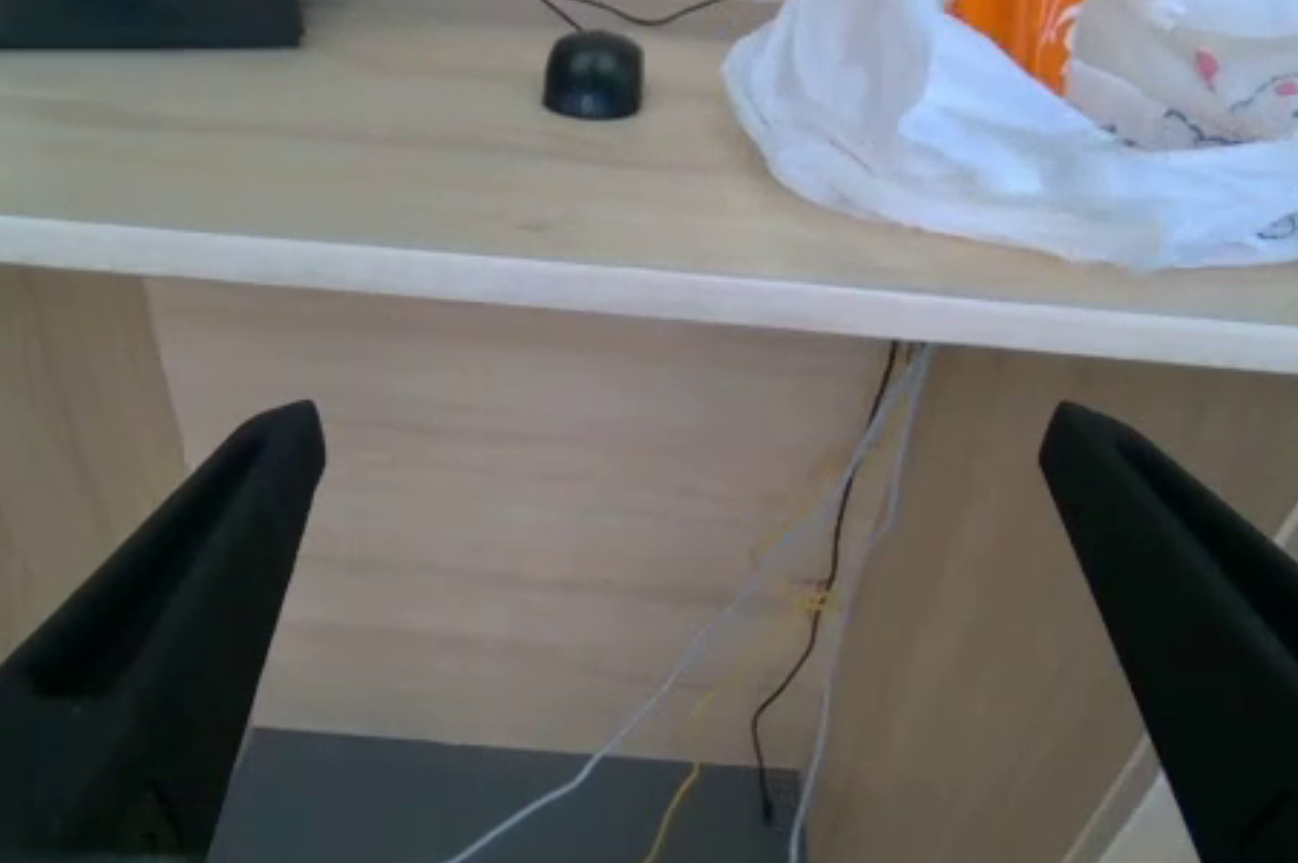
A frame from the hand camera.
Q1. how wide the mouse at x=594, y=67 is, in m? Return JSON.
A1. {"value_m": 0.05}

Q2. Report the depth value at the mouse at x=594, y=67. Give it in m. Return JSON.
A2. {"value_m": 0.46}

